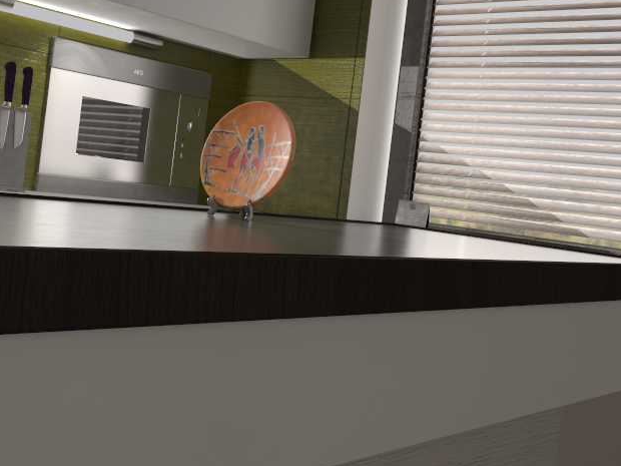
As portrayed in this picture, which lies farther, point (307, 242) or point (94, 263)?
point (307, 242)

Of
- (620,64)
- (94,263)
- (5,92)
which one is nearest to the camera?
(94,263)

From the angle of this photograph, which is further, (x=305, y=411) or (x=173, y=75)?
(x=173, y=75)

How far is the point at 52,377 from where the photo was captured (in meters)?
0.58

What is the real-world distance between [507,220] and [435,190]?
0.28 meters

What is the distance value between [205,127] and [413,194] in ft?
2.53

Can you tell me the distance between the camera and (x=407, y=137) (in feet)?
9.70

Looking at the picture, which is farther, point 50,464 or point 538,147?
point 538,147

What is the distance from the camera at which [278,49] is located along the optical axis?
114 inches

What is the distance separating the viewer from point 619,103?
8.36 feet

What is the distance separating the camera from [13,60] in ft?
8.25

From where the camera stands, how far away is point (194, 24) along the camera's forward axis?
8.51 ft

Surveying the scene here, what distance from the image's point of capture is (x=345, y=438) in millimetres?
852

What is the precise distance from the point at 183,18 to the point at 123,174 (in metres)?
0.59

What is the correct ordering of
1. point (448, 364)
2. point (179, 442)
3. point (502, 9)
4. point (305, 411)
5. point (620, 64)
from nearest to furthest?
1. point (179, 442)
2. point (305, 411)
3. point (448, 364)
4. point (620, 64)
5. point (502, 9)

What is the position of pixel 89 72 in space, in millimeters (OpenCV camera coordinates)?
(-685, -496, 2705)

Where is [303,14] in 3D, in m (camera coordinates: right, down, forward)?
(-0.02, -0.74, 2.96)

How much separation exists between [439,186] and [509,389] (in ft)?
34.9

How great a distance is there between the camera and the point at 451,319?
0.98 metres

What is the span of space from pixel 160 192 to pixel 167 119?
249 millimetres

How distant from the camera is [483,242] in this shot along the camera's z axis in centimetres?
168

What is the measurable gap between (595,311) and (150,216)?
64 centimetres

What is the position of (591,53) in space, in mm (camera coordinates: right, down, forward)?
(820, -524, 2605)
